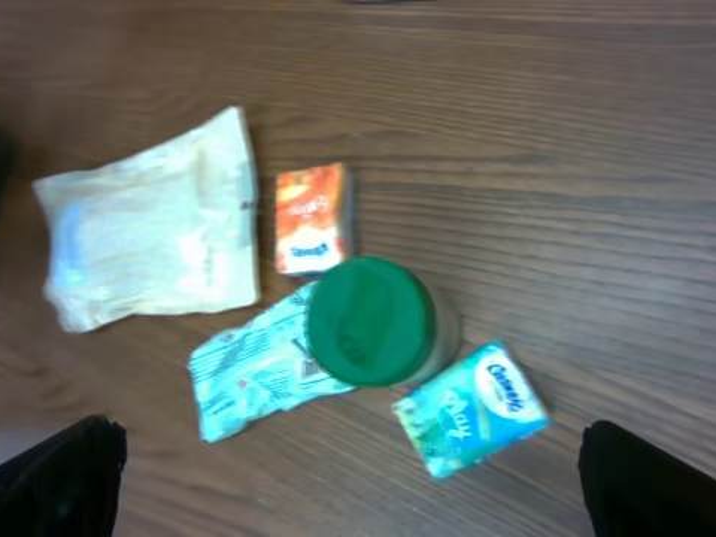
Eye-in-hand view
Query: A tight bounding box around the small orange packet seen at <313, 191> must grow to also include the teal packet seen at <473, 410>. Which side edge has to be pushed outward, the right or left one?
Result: Right.
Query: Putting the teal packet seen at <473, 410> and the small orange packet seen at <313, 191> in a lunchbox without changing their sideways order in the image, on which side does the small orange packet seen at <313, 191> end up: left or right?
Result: Left.
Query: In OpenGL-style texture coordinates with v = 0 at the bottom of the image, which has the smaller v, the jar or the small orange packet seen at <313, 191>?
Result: The jar.
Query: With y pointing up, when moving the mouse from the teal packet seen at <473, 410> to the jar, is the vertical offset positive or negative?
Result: Positive.
